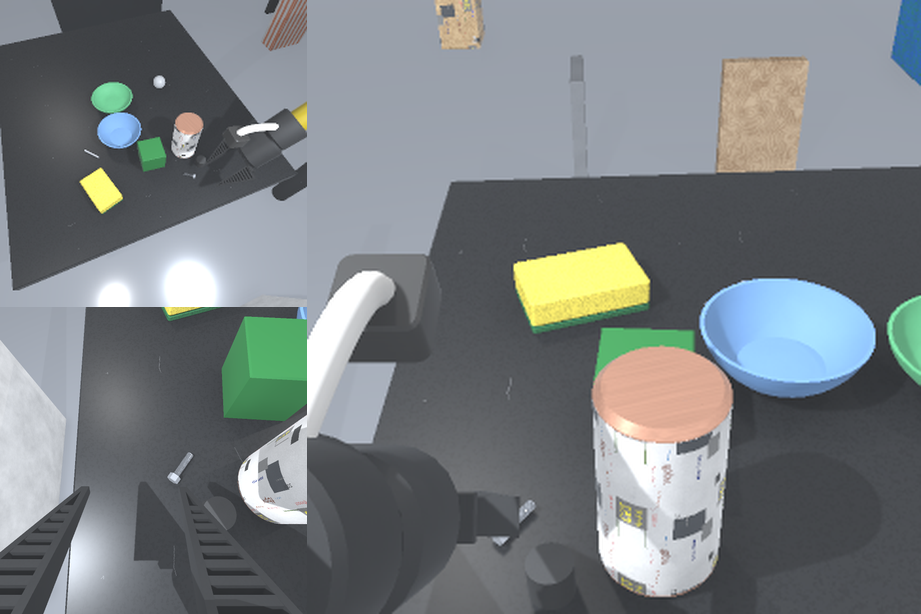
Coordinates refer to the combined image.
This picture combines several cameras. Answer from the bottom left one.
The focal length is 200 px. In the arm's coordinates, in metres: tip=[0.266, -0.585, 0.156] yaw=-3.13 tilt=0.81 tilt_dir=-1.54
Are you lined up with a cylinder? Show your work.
Cylinder: pixel (221, 510)
Where the gripper would land if lowered straight down: (140, 500)
Error right in the picture ≈ 0.063 m
Error up in the picture ≈ -0.009 m
Picture right, in the arm's axes = (cos(yaw), sin(yaw)) = (cos(-3.13), sin(-3.13)) = (-1.000, -0.012)
Picture up, in the arm's axes = (-sin(yaw), cos(yaw)) = (0.012, -1.000)
Move = error right · picture right + error up · picture up = 0.063 · (-1.000, -0.012) + (-0.009) · (0.012, -1.000) = (-0.063, 0.008) m
Target = tip + move = (0.266, -0.585) + (-0.063, 0.008) = (0.203, -0.577) m
Distance to move = √((-0.063)² + 0.008²) = 0.064 m
Lined up (within 0.02 m)? 0.064 ≥ 0.02, so no
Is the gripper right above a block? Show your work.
Block: pixel (266, 369)
Where the gripper would land if lowered straight down: (140, 500)
Error right in the picture ≈ 0.093 m
Error up in the picture ≈ 0.089 m
Picture right, in the arm's axes = (cos(yaw), sin(yaw)) = (cos(-3.13), sin(-3.13)) = (-1.000, -0.012)
Picture up, in the arm's axes = (-sin(yaw), cos(yaw)) = (0.012, -1.000)
Move = error right · picture right + error up · picture up = 0.093 · (-1.000, -0.012) + 0.089 · (0.012, -1.000) = (-0.092, -0.090) m
Target = tip + move = (0.266, -0.585) + (-0.092, -0.090) = (0.174, -0.675) m
Distance to move = √((-0.092)² + (-0.090)²) = 0.129 m
Lined up (within 0.02 m)? 0.129 ≥ 0.02, so no
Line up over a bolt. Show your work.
Bolt: pixel (180, 469)
Where the gripper would land if lowered straight down: (140, 500)
Error right in the picture ≈ 0.034 m
Error up in the picture ≈ 0.028 m
Picture right, in the arm's axes = (cos(yaw), sin(yaw)) = (cos(-3.13), sin(-3.13)) = (-1.000, -0.012)
Picture up, in the arm's axes = (-sin(yaw), cos(yaw)) = (0.012, -1.000)
Move = error right · picture right + error up · picture up = 0.034 · (-1.000, -0.012) + 0.028 · (0.012, -1.000) = (-0.034, -0.028) m
Target = tip + move = (0.266, -0.585) + (-0.034, -0.028) = (0.232, -0.613) m
Distance to move = √((-0.034)² + (-0.028)²) = 0.044 m
Lined up before the move (within 0.02 m)? 0.044 ≥ 0.02, so no
